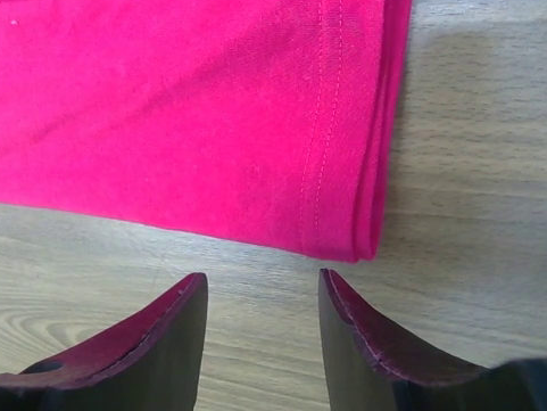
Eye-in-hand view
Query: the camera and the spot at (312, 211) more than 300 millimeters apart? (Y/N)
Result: N.
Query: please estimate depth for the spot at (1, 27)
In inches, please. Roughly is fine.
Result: Around 8 inches.
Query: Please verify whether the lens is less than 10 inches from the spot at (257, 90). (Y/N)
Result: Y.
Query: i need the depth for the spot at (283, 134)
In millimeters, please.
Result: Around 171 millimeters.
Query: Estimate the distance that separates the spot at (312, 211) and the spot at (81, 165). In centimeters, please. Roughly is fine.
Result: Around 11 centimeters.
